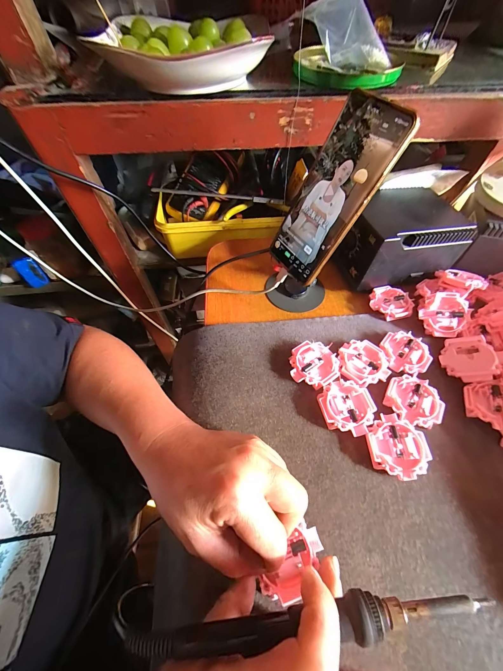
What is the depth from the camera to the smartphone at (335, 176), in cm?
26.1
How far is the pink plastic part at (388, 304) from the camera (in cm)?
33.7
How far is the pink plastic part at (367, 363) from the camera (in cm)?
28.8
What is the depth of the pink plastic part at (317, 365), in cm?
28.6
